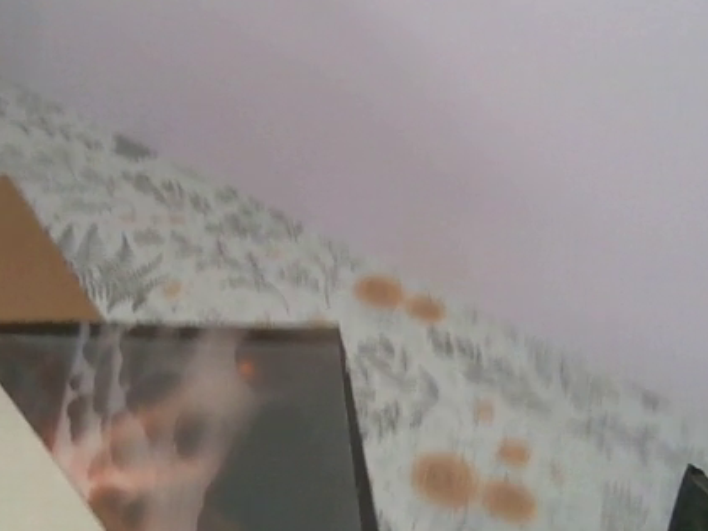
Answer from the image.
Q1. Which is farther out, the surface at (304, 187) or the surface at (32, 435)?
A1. The surface at (304, 187)

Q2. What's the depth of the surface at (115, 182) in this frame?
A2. Approx. 66.5 cm

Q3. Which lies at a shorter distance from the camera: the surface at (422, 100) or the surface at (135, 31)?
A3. The surface at (422, 100)

